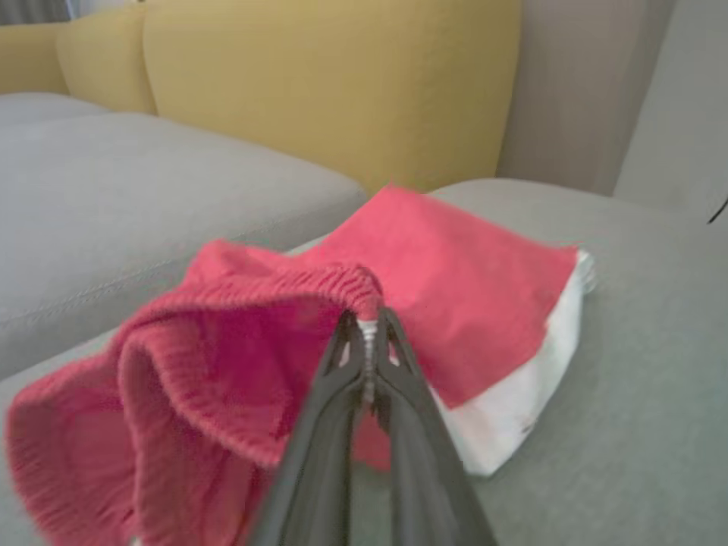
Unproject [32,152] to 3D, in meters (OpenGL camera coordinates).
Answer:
(-0.638, 0.234, -0.702)

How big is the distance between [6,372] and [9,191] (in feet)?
1.138

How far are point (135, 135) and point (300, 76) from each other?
403 millimetres

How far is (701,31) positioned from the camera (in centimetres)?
70.0

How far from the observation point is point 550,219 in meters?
0.388

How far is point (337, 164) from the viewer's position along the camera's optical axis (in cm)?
71.1

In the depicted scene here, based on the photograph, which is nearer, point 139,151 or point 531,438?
point 531,438

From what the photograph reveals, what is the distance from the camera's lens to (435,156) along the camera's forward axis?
0.629 metres

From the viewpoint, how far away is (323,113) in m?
0.693

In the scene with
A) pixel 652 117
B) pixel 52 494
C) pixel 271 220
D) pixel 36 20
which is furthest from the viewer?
pixel 36 20

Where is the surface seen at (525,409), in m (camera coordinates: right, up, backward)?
(0.065, -0.055, -0.146)

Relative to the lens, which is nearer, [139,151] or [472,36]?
[472,36]

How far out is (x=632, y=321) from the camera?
0.237 m

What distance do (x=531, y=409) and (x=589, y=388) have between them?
6.3cm

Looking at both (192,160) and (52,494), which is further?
(192,160)

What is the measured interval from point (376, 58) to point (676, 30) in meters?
0.634

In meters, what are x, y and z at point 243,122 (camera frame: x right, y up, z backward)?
(-0.289, 0.361, -0.902)

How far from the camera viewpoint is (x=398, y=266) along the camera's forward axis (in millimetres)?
178

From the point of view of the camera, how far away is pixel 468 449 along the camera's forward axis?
5.67 inches

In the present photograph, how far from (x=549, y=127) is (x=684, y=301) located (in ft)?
1.910

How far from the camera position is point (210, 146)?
742 mm

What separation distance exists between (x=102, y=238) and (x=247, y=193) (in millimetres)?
185

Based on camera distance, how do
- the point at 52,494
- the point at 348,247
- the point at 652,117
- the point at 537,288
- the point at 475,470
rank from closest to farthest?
1. the point at 52,494
2. the point at 475,470
3. the point at 537,288
4. the point at 348,247
5. the point at 652,117
